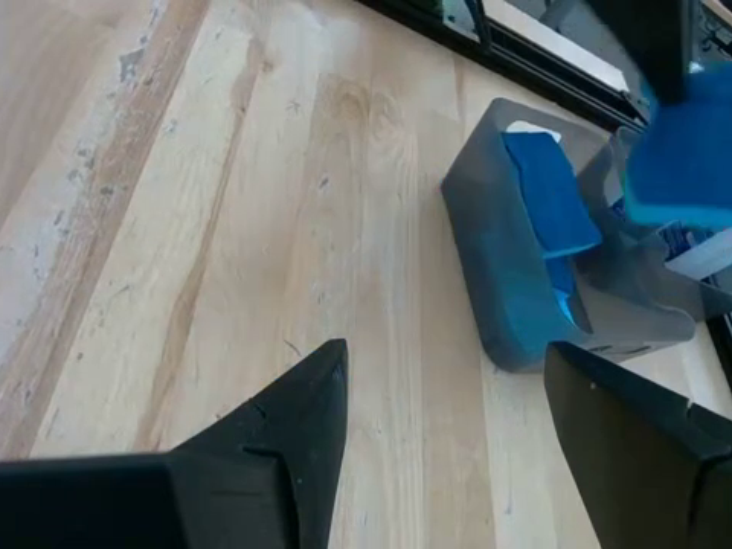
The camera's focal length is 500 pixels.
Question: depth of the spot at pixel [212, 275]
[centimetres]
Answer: Roughly 28.4 cm.

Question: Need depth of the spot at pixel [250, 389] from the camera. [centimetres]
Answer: Maybe 26.1 cm.

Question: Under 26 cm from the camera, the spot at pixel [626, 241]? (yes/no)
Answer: No.

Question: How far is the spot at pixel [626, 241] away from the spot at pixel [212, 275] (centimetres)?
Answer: approx 32.1 cm

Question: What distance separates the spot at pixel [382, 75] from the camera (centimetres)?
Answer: About 44.6 cm.

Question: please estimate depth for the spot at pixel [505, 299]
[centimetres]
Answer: That's 32.5 cm.

